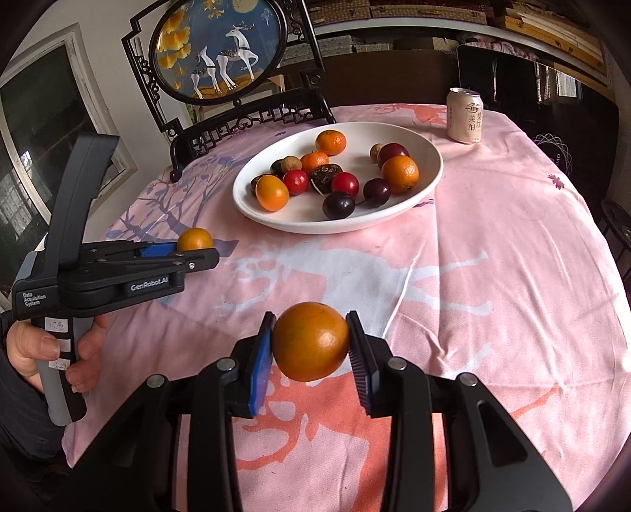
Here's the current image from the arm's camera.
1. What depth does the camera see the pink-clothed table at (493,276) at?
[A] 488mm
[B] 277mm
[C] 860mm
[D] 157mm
D
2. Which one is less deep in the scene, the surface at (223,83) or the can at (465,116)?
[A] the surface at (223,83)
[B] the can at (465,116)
B
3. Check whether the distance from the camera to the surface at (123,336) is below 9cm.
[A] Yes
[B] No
B
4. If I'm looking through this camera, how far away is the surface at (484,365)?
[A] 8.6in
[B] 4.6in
B
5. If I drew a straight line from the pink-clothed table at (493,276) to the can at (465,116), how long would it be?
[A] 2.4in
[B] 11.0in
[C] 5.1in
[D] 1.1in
B
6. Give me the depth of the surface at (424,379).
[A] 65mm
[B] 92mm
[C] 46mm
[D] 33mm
A
